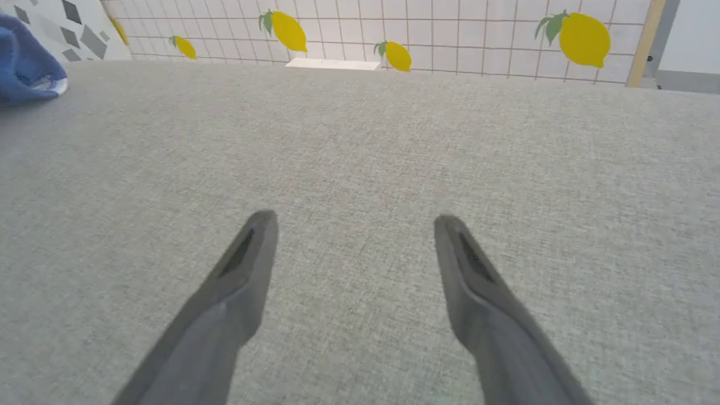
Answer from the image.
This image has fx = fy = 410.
Depth reading at point (x=433, y=24)? Report lengths in cm. No need to be exact. Answer: 76cm.
Not the pixel distance, the real one: how far is point (x=492, y=168) from point (x=463, y=378)? Report lengths in cm. No need to be exact. Answer: 11cm.
What's the camera's distance to point (x=240, y=293)? Report lengths in cm. No need to be exact. Answer: 8cm.
how about point (x=492, y=168), is it farther than 30cm from the camera
Answer yes or no. Answer: No.
What's the depth of point (x=65, y=229) in this frame? Report lengths in cm. No need to be exact. Answer: 21cm.
